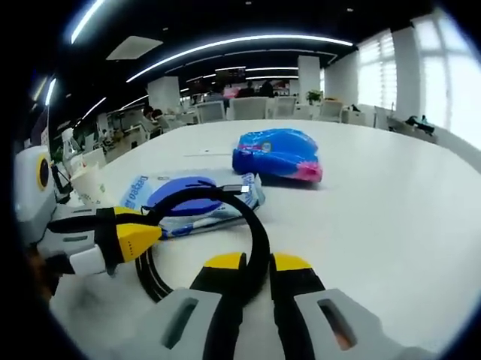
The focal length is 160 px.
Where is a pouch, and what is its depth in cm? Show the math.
Location: (277, 157)
Endpoints: (236, 147), (318, 157)
Apparent span = sqrt((318 - 236)^2 + (157 - 147)^2) = 83 px
Physical span ≈ 12.6 cm
Depth = focal length * physical span / apparent span = 160 * 12.6 / 83 = 24.3 cm
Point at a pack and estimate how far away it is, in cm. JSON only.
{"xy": [197, 206], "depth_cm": 18.1}
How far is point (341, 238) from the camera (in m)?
0.143
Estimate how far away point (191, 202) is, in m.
0.190
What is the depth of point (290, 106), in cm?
231.8
